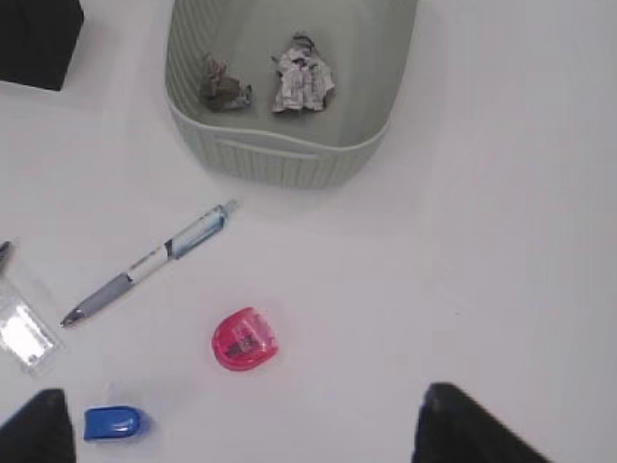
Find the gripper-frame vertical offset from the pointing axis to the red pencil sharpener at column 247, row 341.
0.177 m down
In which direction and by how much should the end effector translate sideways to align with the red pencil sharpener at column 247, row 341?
0.011 m right
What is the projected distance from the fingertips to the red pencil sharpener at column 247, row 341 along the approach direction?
0.313 m
